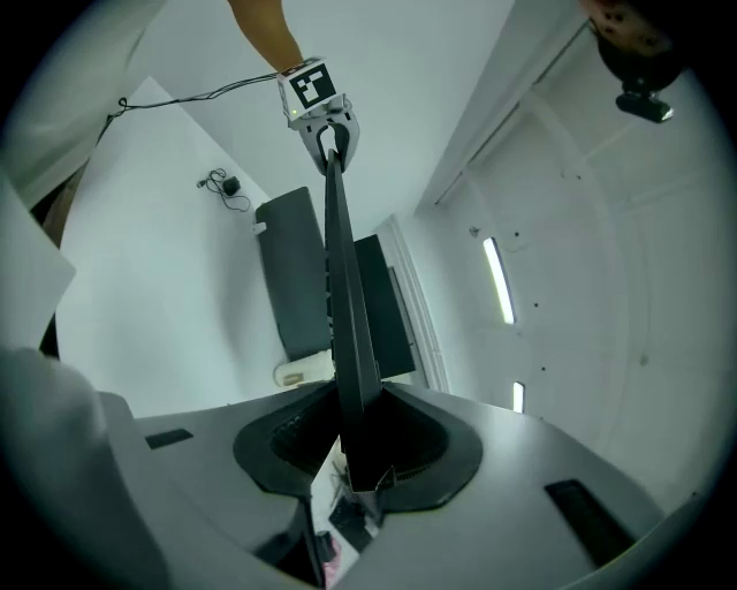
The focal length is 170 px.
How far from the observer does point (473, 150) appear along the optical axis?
6.064 feet

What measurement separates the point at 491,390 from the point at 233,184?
200.40 inches

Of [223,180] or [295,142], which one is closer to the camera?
[223,180]

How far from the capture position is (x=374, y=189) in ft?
7.065

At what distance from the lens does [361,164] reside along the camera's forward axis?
1.587m

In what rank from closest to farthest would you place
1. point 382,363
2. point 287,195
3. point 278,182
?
point 287,195
point 382,363
point 278,182

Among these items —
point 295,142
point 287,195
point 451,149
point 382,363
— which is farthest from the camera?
point 451,149

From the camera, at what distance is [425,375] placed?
12.138 feet

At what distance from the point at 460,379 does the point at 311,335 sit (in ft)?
12.620

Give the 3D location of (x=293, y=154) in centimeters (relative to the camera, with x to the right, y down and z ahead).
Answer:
(-59.7, -115.1, 114.9)

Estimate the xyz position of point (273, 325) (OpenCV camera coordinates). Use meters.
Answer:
(-0.337, 0.113, 0.591)

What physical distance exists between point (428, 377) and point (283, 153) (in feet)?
14.323

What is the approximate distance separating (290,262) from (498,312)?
11.659 ft

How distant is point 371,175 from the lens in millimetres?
1839

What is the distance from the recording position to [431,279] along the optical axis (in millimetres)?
3360

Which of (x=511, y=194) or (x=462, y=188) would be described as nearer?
(x=511, y=194)

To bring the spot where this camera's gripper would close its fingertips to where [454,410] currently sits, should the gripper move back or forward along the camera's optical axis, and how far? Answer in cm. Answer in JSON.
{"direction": "back", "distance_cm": 4.4}

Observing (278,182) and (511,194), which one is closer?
(278,182)

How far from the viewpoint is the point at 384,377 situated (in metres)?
0.732

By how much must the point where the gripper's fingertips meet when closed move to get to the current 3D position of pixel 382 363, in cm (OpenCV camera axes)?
(8.2, 24.7, 62.3)

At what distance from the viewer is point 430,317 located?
3.228 meters

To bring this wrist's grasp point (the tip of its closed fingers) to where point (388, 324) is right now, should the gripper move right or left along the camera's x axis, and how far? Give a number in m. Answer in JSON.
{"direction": "right", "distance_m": 0.103}

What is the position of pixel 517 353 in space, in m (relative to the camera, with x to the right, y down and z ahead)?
(2.748, 1.057, 2.482)

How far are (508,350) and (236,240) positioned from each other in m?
4.040

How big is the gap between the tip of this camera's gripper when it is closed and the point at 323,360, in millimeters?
421

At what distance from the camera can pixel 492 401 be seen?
3.232 meters

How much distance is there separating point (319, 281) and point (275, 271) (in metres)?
0.180
